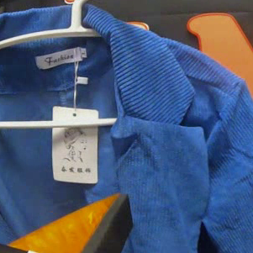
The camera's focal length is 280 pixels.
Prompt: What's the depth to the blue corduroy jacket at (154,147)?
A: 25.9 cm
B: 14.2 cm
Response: A

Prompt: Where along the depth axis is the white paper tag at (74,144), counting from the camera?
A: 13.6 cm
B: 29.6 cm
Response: B

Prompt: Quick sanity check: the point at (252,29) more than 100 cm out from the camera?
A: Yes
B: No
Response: B

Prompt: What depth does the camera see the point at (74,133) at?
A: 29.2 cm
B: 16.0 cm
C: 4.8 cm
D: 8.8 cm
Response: A

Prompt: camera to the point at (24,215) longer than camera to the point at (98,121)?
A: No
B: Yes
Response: B

